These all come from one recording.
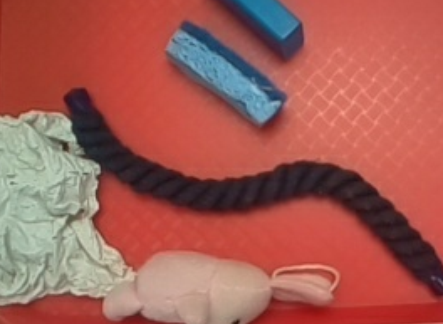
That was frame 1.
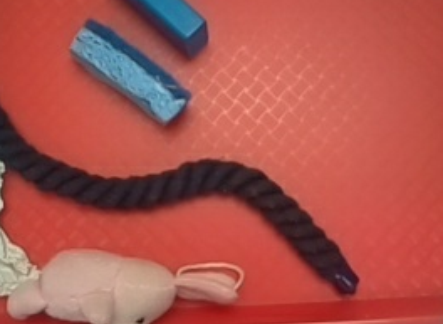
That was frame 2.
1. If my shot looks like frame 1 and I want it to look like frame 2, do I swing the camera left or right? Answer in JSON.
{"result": "right"}
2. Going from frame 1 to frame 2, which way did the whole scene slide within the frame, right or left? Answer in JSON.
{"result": "left"}
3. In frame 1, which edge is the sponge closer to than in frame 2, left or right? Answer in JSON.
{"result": "right"}
